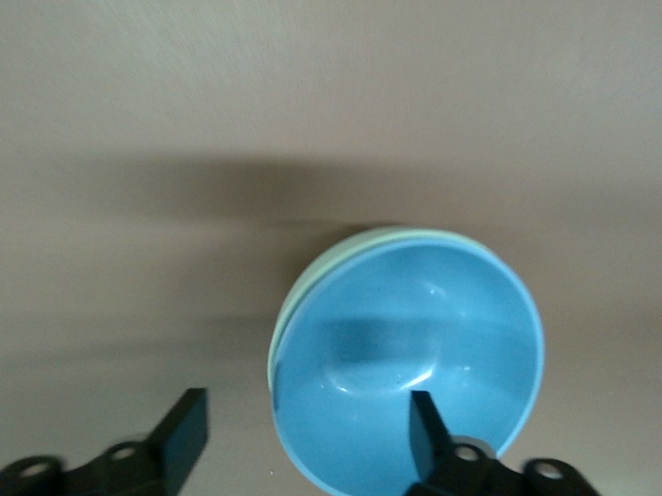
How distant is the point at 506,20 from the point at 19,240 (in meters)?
0.270

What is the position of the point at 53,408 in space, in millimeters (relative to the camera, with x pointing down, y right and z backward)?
(91, -163, -230)

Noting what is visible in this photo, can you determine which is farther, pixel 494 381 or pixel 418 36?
pixel 494 381

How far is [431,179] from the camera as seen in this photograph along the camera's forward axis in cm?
23.2

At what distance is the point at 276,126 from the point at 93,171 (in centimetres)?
9.0

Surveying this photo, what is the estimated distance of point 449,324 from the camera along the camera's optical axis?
246 mm

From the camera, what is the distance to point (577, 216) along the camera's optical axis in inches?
10.43

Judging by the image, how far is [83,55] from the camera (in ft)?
0.567

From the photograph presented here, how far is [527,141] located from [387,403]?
180 mm

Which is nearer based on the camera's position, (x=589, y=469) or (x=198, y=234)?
(x=198, y=234)

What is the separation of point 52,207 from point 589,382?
0.396 metres

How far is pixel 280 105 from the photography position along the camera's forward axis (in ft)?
0.652

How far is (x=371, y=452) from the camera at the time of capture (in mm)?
223

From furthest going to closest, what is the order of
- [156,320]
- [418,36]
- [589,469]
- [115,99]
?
[589,469], [156,320], [418,36], [115,99]

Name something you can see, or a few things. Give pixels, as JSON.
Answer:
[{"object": "green bowl", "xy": [301, 281]}]

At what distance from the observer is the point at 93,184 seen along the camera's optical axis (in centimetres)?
19.2

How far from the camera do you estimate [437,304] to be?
0.802ft

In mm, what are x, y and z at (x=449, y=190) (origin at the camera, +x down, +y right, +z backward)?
(-37, 68, -237)
